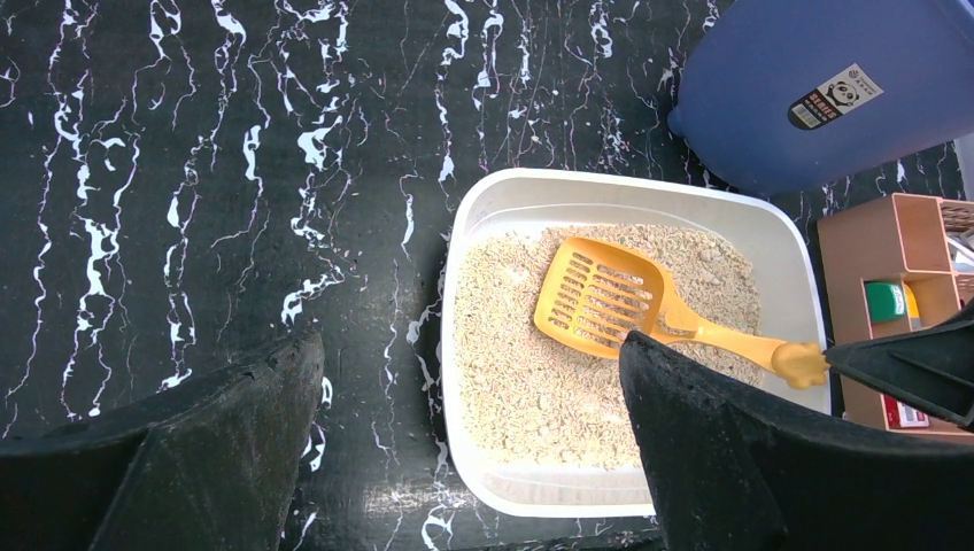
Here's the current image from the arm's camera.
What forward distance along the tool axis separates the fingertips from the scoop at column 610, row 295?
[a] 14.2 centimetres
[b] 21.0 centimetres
b
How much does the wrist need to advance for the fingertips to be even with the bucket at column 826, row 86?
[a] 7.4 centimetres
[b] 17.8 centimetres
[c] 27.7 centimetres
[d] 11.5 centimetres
c
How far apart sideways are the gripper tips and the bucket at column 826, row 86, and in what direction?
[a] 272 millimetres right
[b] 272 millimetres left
a
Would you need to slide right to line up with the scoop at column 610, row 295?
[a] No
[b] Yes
b
